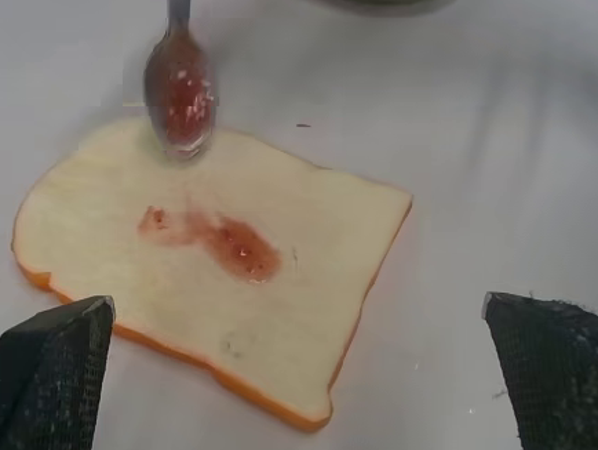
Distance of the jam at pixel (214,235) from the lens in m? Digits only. 0.205
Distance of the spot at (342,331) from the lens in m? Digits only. 0.181
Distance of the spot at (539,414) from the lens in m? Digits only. 0.084
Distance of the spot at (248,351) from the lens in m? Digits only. 0.173
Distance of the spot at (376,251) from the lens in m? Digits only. 0.207
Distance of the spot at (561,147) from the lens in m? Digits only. 0.285
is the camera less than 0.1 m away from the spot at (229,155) No.
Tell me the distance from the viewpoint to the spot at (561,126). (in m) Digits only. 0.296
